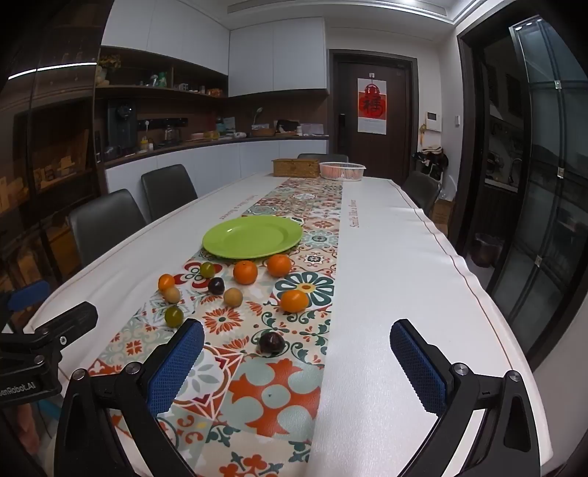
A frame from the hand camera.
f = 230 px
the orange @ [246, 270] width (real): 3.9 centimeters
est. distance the white basket @ [335, 171] to the patterned table runner @ [241, 416]: 118.7 centimeters
far object the patterned table runner @ [241, 416] vs the white basket @ [335, 171]: the white basket
